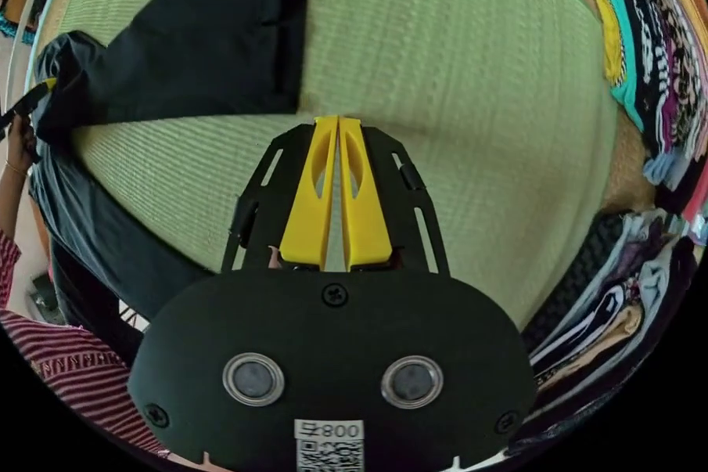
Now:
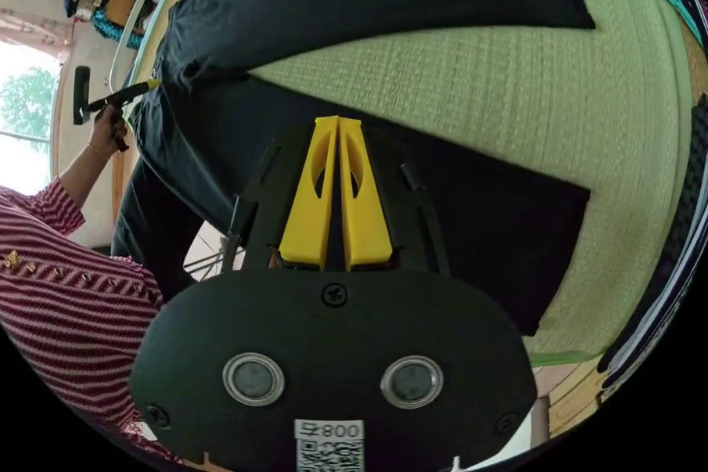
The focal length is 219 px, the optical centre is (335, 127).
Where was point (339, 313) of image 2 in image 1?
on the gripper
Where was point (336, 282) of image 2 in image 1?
on the gripper
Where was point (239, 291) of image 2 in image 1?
on the gripper
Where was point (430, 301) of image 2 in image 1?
on the gripper
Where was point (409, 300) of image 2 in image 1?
on the gripper
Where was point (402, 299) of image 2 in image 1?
on the gripper
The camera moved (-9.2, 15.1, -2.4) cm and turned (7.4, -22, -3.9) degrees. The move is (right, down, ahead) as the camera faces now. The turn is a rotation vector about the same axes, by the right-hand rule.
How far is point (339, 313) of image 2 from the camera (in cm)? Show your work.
Match in image 1: it moves with the camera, so can't triangulate
Depth by eye ≈ 4.1 cm
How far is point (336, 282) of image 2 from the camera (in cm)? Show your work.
Match in image 1: it moves with the camera, so can't triangulate
Depth by eye ≈ 4.7 cm
